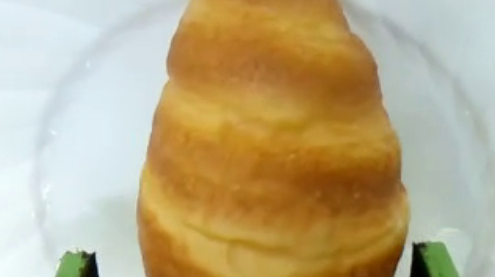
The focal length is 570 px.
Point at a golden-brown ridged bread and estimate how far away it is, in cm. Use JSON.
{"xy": [267, 158], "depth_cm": 11.7}
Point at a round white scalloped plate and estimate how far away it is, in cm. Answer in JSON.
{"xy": [41, 113], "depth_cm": 16.1}
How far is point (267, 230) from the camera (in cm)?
11.8
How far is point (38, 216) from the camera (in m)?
0.173
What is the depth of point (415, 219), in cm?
15.5
